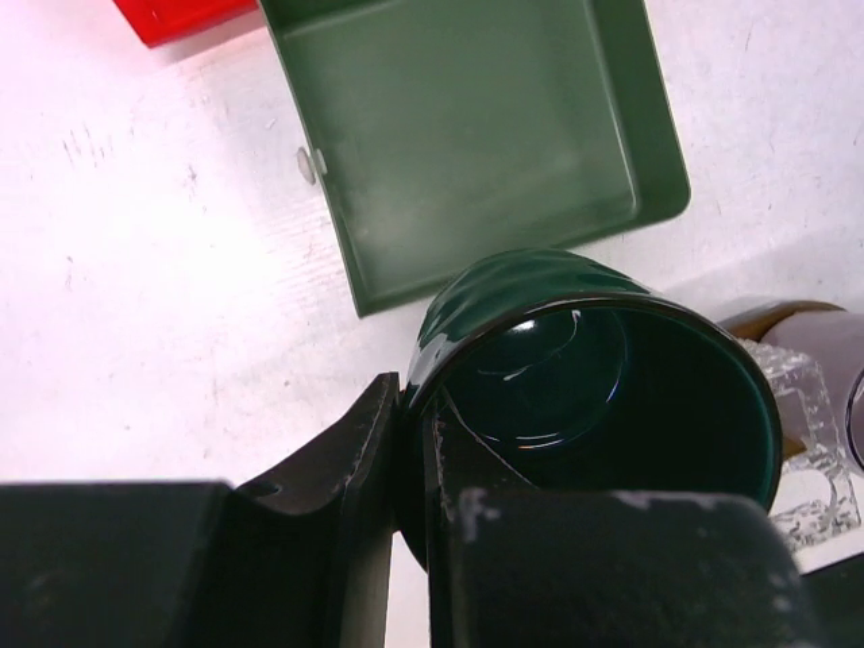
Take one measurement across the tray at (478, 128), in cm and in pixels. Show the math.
Actual size ≈ 19.8 cm
Edge pixels: (312, 157), (653, 51)
Size in the image = sqrt((653 - 312)^2 + (157 - 51)^2) = 357 px
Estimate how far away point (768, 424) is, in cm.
11.6
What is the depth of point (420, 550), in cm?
3.1
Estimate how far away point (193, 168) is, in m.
0.33
